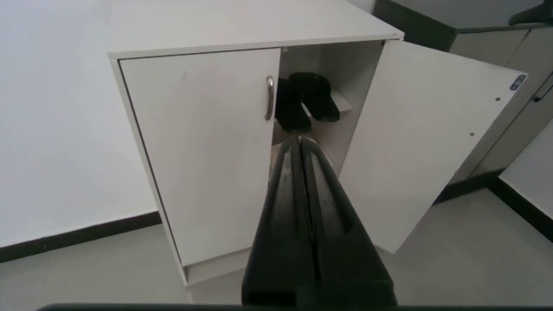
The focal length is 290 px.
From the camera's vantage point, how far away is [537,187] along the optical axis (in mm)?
1117

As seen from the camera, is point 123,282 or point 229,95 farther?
point 123,282

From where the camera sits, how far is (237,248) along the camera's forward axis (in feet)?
2.504

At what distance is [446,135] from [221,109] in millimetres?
428

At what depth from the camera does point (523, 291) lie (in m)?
0.931

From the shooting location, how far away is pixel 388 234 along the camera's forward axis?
77.1 cm

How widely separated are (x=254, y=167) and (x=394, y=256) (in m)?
0.666

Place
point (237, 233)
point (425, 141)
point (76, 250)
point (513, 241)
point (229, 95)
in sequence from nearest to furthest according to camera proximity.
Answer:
point (229, 95) → point (425, 141) → point (237, 233) → point (76, 250) → point (513, 241)

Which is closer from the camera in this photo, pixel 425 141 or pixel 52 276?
pixel 425 141

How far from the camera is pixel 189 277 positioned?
32.21 inches

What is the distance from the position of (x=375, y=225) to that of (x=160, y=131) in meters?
0.606

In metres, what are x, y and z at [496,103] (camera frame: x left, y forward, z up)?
(-0.370, 0.479, 0.087)

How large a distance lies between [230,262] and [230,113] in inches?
22.10

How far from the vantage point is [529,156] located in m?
1.123

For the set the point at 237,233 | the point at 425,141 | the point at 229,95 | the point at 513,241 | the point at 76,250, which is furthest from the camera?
the point at 513,241

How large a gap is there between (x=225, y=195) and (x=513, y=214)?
3.935 ft

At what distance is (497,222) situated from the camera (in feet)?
3.606

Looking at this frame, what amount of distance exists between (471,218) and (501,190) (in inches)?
10.35

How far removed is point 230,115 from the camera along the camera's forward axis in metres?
0.463

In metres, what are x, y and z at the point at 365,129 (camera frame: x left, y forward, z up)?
(-0.194, 0.623, 0.056)

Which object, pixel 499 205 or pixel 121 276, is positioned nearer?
pixel 121 276

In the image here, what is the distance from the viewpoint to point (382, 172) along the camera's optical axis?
667mm

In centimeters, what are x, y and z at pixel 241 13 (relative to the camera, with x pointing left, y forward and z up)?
(6.0, 48.5, 24.1)
